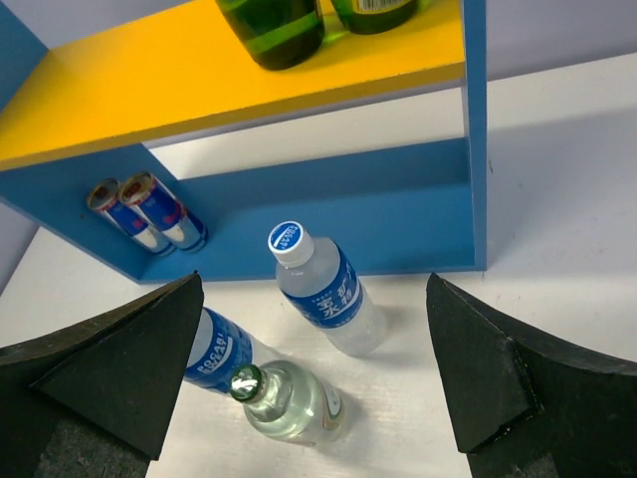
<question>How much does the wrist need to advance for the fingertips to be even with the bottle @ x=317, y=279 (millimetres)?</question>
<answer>90 millimetres ahead.</answer>
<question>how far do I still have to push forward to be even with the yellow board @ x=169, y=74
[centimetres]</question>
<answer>Around 24.8 centimetres to go.</answer>
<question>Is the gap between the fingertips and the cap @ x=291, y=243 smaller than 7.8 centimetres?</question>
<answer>No</answer>
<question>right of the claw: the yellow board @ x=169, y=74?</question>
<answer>No</answer>
